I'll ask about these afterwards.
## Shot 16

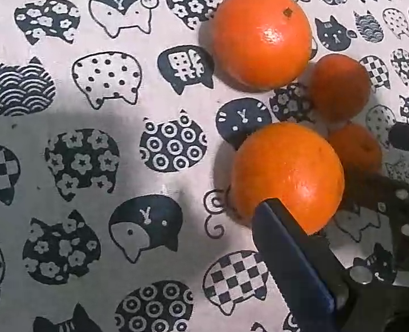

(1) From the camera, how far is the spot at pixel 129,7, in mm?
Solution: around 203 millimetres
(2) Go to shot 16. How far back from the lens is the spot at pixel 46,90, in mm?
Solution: around 167 millimetres
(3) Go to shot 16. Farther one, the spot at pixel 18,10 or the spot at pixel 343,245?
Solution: the spot at pixel 343,245
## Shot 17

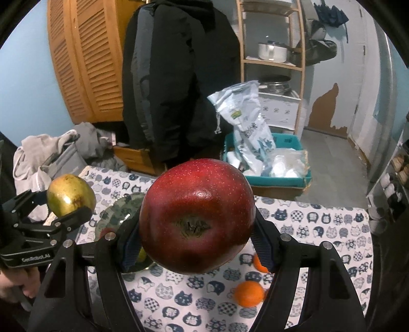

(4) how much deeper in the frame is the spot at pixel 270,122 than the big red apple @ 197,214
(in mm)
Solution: around 601 millimetres
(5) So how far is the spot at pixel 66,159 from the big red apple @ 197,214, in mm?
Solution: around 753 millimetres
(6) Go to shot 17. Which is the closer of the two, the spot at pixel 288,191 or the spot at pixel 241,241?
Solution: the spot at pixel 241,241
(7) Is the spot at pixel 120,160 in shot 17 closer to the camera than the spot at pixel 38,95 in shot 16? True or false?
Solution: false
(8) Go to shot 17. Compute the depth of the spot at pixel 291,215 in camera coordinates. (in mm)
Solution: around 363 millimetres
